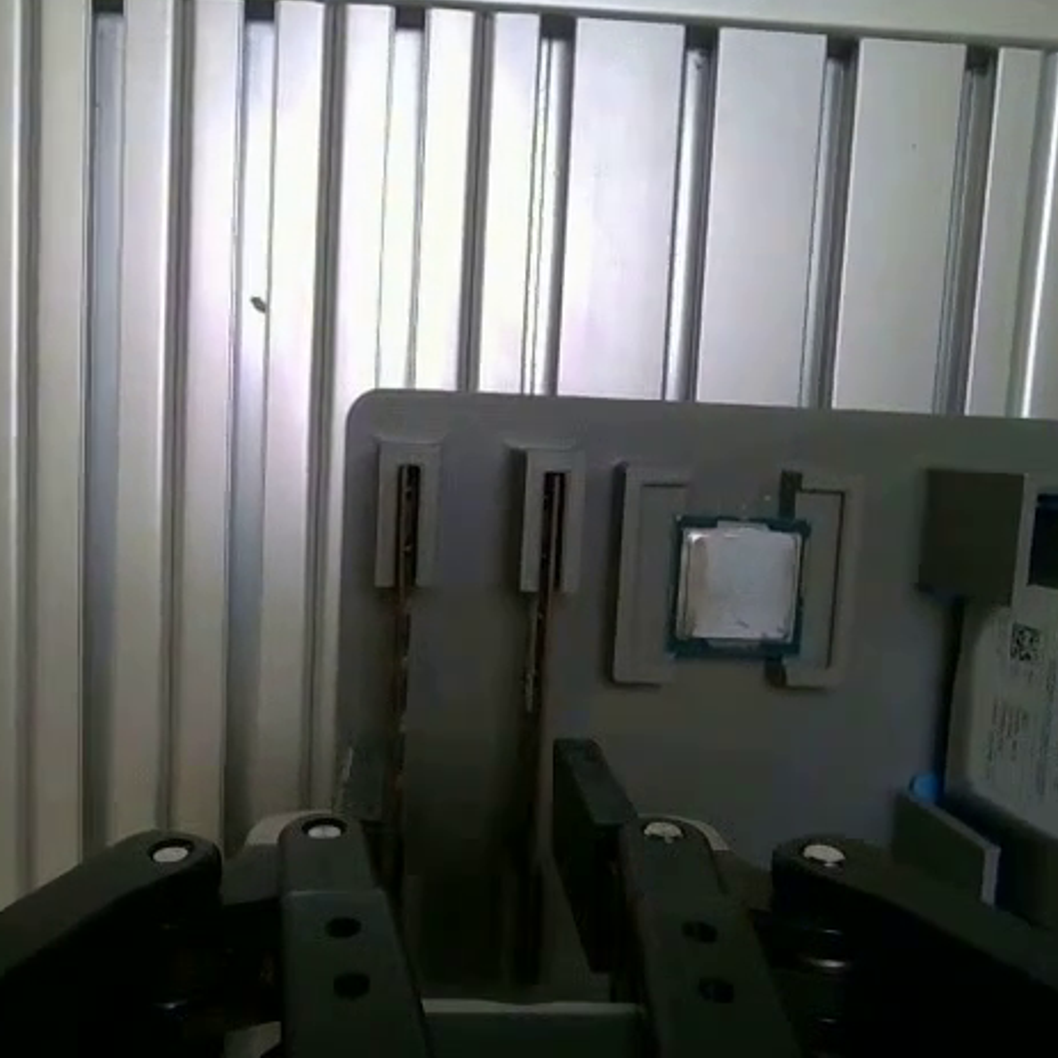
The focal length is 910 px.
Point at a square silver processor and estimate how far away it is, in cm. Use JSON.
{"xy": [739, 565], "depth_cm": 23.5}
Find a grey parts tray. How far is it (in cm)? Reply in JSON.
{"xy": [755, 743], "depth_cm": 25.1}
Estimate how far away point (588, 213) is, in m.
0.245
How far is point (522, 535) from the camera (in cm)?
23.0
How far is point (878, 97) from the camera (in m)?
0.244
